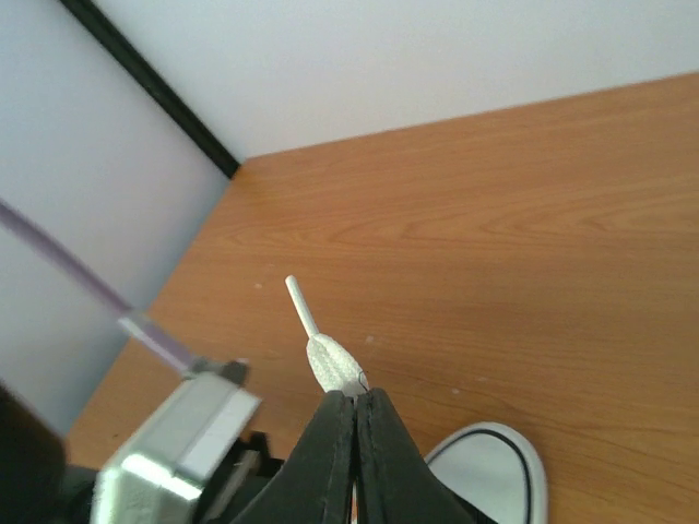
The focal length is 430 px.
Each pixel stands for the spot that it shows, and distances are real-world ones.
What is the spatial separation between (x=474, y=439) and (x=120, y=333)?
24.38 inches

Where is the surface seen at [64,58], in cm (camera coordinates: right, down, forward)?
(-42.6, -30.3, 63.2)

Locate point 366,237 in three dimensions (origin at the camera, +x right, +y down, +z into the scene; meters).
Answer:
(0.020, -0.029, 0.532)

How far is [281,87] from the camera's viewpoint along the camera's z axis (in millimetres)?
662

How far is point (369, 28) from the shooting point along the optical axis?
0.527m

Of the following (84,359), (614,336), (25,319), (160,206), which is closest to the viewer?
(614,336)

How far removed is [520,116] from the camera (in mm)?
530

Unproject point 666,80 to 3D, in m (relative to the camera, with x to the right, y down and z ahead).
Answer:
(0.338, -0.194, 0.452)

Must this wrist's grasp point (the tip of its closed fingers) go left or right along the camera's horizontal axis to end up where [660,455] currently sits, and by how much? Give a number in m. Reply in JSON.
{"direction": "right", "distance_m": 0.197}

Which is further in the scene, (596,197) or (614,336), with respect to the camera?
(596,197)

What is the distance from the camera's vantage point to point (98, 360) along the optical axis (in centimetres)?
67.4

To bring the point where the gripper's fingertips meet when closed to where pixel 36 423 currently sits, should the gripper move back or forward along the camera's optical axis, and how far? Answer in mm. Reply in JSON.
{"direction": "forward", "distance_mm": 81}

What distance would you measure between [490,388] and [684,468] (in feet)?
0.421

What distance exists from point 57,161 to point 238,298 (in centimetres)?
34.8

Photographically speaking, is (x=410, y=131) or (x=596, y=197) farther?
(x=410, y=131)

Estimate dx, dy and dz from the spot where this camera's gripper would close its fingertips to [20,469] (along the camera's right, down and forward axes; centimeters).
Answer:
(-12.5, 4.5, 6.4)

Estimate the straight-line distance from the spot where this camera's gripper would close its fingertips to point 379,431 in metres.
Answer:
0.025

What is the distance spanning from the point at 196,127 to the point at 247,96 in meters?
0.146

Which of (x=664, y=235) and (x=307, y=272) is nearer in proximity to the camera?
(x=664, y=235)

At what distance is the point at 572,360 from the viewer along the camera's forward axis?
330 millimetres

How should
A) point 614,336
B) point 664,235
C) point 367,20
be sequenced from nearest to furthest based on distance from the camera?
1. point 614,336
2. point 664,235
3. point 367,20

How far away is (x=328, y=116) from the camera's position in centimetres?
68.0

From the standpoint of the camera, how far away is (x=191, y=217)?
810 millimetres

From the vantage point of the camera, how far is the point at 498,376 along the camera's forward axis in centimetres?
35.1

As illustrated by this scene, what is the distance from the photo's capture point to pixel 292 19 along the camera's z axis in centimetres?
55.1

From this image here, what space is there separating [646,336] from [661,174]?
168 mm

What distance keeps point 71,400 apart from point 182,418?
2.147ft
